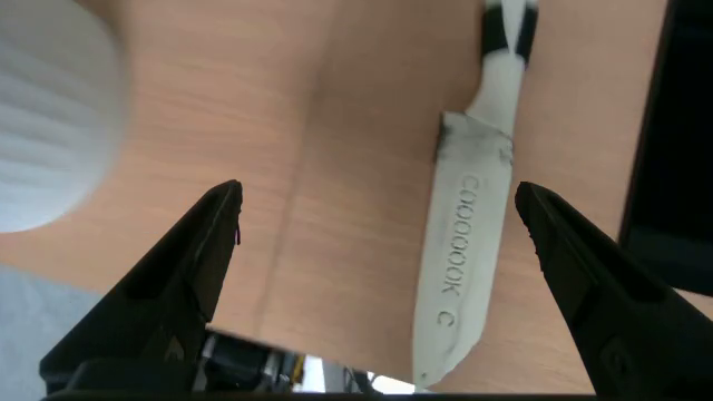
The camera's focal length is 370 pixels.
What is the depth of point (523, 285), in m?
0.235
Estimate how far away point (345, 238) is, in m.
0.241
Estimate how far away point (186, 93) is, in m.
0.257
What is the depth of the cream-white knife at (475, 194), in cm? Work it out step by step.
Actual size ≈ 4.7 cm
Edge pixels: (432, 188), (507, 199)
Apparent size = √((507 - 432)² + (199 - 188)²) = 76 px
Distance from the camera = focal length × actual size / apparent size = 370 × 4.7 / 76 = 22.9 cm
